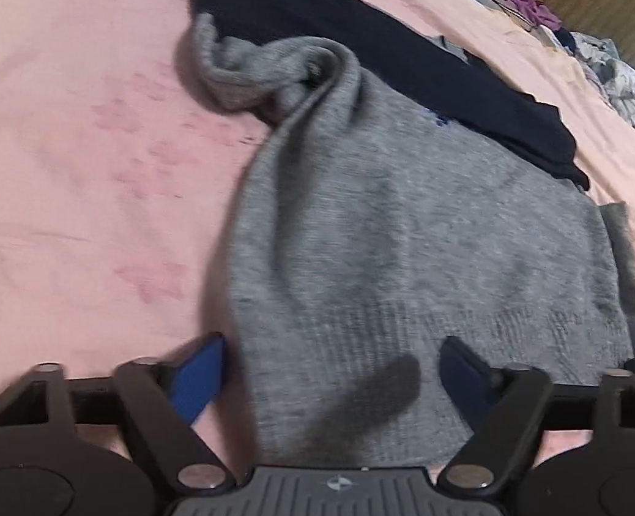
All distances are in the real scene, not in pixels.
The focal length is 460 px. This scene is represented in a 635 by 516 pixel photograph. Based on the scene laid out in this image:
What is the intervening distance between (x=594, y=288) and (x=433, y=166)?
0.16 metres

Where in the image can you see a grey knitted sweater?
[405,225]

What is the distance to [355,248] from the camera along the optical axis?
18.5 centimetres

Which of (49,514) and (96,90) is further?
(96,90)

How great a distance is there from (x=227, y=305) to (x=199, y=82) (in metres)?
0.13

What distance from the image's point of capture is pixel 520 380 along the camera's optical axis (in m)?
0.09

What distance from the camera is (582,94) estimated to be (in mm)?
744

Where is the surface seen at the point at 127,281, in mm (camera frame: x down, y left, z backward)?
(8, 65, -147)

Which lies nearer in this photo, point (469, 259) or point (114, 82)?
point (114, 82)

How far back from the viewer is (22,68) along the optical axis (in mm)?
167

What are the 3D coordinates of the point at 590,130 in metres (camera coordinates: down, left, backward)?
(-0.205, -0.445, -0.622)

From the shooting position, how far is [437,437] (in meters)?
0.15

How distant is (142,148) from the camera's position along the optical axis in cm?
18.2

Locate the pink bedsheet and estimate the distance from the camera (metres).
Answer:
(7, 103), 0.154 metres

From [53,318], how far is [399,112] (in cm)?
21.7

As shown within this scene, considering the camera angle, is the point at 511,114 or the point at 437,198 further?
the point at 511,114

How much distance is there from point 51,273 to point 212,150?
0.10 metres

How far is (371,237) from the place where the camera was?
0.19m

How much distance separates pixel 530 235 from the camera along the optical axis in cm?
28.8
